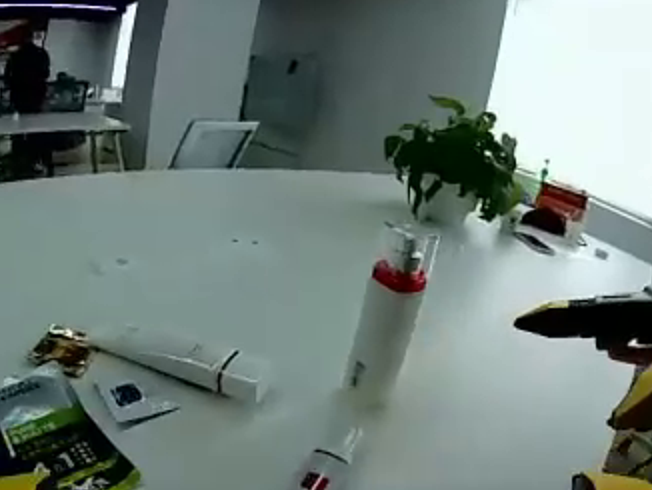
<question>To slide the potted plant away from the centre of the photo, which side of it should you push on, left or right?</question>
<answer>left</answer>
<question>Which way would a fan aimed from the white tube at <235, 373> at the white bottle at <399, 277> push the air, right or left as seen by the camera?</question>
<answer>right</answer>
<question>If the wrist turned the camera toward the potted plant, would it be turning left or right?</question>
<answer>right</answer>
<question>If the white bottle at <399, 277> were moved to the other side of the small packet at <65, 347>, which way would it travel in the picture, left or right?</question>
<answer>left</answer>
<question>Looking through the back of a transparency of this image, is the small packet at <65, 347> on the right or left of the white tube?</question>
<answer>right</answer>
